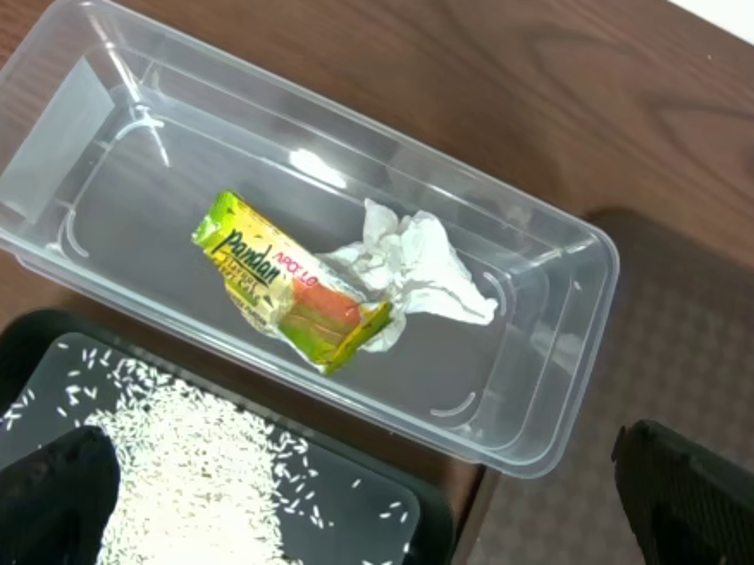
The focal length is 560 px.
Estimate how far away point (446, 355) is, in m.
0.367
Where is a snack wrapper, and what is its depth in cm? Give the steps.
Position in the image: (298, 304)
Edges: (254, 327), (307, 252)
Span in the image = √((307 − 254)² + (327 − 252)²) = 92 px
True span ≈ 5.6 cm
Distance from the camera = focal length × true span / span in the image = 560 × 5.6 / 92 = 34.1 cm
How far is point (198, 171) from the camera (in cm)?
37.6
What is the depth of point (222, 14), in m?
0.413
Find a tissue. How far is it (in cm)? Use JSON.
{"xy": [410, 271], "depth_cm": 34.0}
